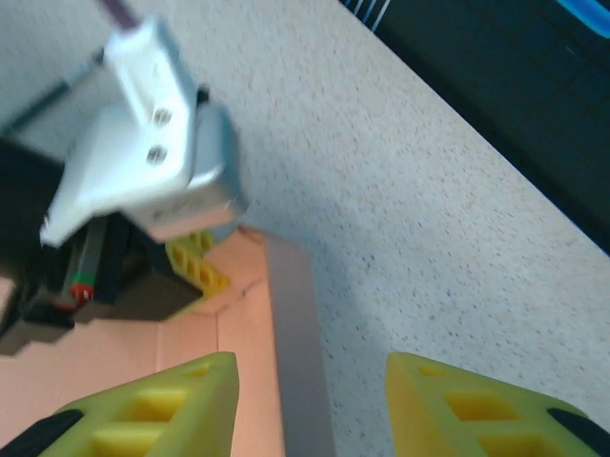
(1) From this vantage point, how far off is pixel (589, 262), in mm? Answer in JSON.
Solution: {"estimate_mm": 417}
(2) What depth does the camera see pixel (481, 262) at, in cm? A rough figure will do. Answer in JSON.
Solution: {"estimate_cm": 37}
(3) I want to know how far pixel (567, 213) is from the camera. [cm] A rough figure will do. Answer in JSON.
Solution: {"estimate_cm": 45}
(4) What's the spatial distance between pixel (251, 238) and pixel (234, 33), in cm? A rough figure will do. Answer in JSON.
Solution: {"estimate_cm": 32}
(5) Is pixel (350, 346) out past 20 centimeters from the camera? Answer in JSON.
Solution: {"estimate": true}
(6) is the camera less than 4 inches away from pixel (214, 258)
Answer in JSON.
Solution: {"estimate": false}
